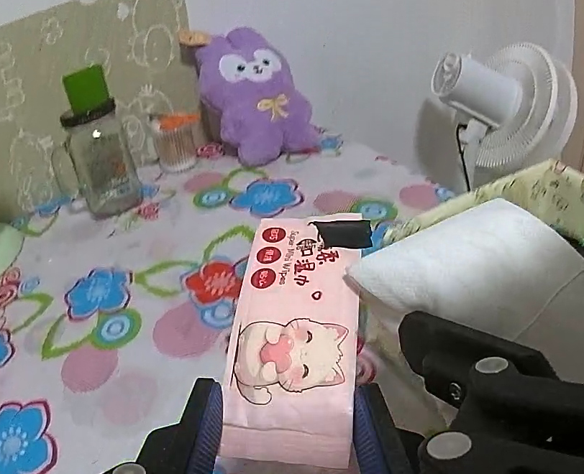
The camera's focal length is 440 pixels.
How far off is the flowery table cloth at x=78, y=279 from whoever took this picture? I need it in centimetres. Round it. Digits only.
43
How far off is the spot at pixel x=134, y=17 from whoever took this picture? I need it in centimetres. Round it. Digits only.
57
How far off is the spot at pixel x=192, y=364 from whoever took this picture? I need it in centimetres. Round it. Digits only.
32
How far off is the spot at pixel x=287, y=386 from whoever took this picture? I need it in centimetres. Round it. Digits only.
12
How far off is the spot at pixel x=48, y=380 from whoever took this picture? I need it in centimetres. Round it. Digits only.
31
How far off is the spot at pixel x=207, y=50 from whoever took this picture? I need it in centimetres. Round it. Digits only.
61
